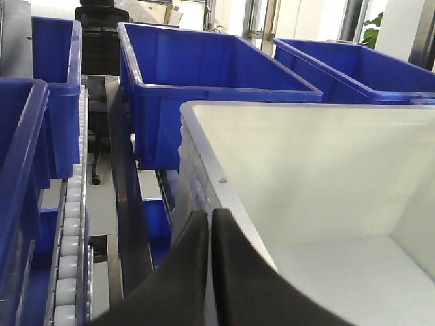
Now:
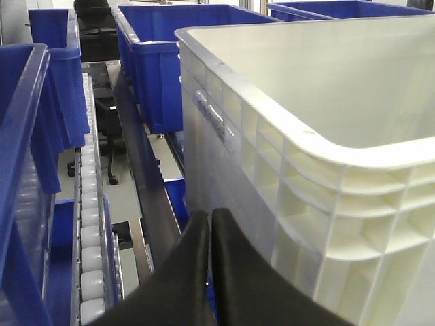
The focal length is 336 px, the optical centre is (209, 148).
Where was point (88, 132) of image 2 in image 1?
[77, 162]
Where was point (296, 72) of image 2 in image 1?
[296, 150]
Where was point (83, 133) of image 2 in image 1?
[72, 164]
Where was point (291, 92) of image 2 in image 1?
[288, 167]
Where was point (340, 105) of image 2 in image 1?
[334, 182]
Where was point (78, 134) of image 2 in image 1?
[67, 166]
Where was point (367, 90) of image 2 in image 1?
[362, 171]
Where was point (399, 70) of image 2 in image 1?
[395, 156]
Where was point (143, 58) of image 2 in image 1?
[144, 99]
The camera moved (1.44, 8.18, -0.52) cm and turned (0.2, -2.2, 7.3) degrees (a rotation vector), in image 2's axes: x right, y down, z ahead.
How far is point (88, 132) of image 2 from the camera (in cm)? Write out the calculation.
Same point in image 1: (77, 162)
Lens distortion: small
With the camera's turn undone = (77, 162) rotated by (-0.2, 2.2, -7.3) degrees = (94, 179)
Shift in y = 179 - 132 = 47 px
Pixels from centre = 179 - 148 = 31 px
Depth = (focal length * move down - pixels from centre * move ahead) / shift = (336 * 8.18 - 31 * (-0.52)) / 47 = (2748.48 - (-16.12)) / 47 = 2764.6 / 47 = 58.8 cm
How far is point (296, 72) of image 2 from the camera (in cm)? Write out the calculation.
Same point in image 1: (296, 150)
Lens distortion: small
With the camera's turn undone = (296, 150) rotated by (-0.2, 2.2, -7.3) degrees = (309, 139)
Shift in y = 139 - 72 = 67 px
Pixels from centre = 139 - 148 = -9 px
Depth = (focal length * move down - pixels from centre * move ahead) / shift = (336 * 8.18 - (-9) * (-0.52)) / 67 = (2748.48 - 4.68) / 67 = 2743.8 / 67 = 41.0 cm
